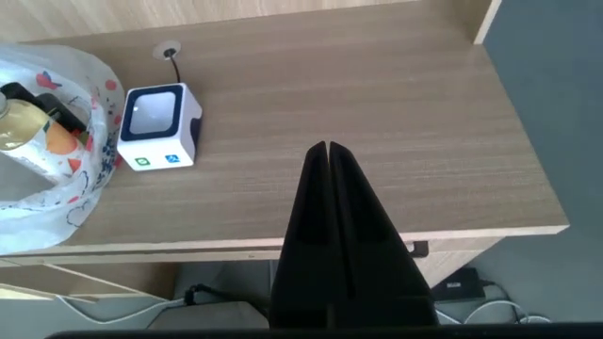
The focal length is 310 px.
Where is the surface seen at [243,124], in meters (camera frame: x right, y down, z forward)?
(-0.094, -0.073, 0.501)

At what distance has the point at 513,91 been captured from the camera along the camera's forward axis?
4.677ft

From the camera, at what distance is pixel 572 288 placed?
38.88 inches

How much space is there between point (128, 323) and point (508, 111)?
48.64 inches

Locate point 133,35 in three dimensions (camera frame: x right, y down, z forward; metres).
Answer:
(-0.365, -0.292, 0.663)

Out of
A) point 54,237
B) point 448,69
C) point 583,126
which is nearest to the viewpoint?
point 54,237

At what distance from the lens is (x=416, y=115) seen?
18.89 inches

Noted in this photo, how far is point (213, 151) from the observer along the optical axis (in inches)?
18.85

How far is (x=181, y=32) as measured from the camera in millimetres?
651

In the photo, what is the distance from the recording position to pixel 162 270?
1027 millimetres

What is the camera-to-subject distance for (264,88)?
539 mm

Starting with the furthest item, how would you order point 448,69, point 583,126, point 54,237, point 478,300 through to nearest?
point 583,126 → point 478,300 → point 448,69 → point 54,237

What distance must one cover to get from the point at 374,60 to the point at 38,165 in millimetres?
522

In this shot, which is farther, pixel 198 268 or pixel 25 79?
pixel 198 268

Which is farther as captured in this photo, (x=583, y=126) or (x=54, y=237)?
(x=583, y=126)

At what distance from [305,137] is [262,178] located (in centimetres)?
9.3

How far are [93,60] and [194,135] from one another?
22.6cm

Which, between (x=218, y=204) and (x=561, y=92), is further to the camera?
(x=561, y=92)

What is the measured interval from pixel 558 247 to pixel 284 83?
1134mm

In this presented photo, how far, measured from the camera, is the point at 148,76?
23.08 inches

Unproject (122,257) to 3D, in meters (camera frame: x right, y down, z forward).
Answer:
(-0.306, 0.151, 0.526)

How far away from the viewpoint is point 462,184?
1.365 ft

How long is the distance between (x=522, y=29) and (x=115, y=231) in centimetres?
203.9
